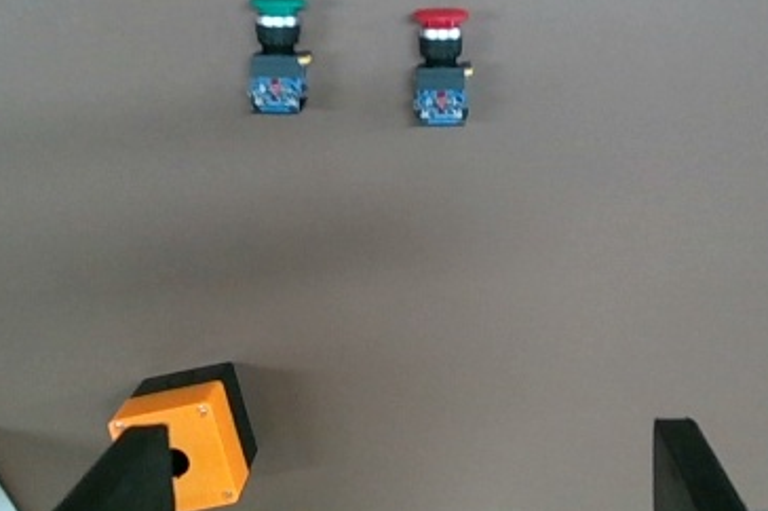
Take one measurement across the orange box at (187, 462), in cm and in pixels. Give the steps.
Physical size ≈ 9.5 cm
Endpoints: (169, 377), (197, 509)
Size in the image = sqrt((197 - 169)^2 + (509 - 377)^2) = 135 px
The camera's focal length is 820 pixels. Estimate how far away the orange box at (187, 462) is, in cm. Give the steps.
Depth = focal length * physical size / size in the image = 820 * 9.5 / 135 = 57.7 cm
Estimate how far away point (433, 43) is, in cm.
55.1
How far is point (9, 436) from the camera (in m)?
0.62
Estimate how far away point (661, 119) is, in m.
0.59
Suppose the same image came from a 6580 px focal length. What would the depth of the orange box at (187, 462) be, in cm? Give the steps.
Depth = focal length * physical size / size in the image = 6580 * 9.5 / 135 = 463.0 cm
